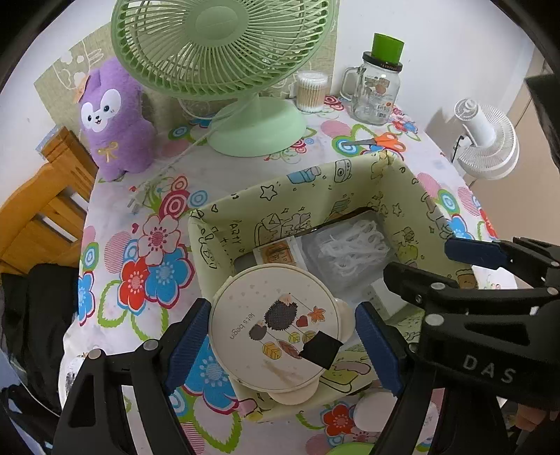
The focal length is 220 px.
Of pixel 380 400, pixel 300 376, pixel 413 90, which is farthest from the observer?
pixel 413 90

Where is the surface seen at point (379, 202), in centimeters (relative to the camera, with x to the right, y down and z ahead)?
(10.7, -4.6, 21.6)

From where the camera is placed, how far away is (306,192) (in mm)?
174

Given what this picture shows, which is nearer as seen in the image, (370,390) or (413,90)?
(370,390)

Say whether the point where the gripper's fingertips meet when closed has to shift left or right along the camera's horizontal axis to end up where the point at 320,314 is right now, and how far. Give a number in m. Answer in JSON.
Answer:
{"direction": "right", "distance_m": 0.021}

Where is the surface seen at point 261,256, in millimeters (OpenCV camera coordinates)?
(-20, 12, 207)

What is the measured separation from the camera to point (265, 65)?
154 millimetres

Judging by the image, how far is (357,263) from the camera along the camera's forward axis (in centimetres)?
20.4

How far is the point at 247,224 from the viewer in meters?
0.178

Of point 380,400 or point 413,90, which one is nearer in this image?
point 380,400

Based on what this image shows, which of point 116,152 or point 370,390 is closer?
point 370,390

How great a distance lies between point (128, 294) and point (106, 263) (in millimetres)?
72

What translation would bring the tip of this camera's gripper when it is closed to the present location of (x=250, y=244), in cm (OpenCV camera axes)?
(-3.0, -3.5, 7.6)

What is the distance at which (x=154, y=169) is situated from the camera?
0.307 meters

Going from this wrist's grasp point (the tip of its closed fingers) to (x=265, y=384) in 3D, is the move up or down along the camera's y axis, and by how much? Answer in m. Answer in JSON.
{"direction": "down", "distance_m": 0.039}

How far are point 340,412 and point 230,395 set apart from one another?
11.4 cm

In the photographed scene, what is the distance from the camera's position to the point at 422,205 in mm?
160

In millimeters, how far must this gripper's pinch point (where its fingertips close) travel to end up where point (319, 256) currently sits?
86

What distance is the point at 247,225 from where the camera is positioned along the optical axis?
18.0cm

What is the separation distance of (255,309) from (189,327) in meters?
0.039

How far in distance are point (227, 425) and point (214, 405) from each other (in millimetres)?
27

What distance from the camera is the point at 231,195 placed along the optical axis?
0.504ft

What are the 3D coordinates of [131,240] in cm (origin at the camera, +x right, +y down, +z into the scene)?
(-21.3, -0.5, 25.1)

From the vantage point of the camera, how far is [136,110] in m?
0.235

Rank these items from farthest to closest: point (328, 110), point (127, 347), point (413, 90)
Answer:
1. point (413, 90)
2. point (328, 110)
3. point (127, 347)

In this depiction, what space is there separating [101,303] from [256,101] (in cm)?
37.9
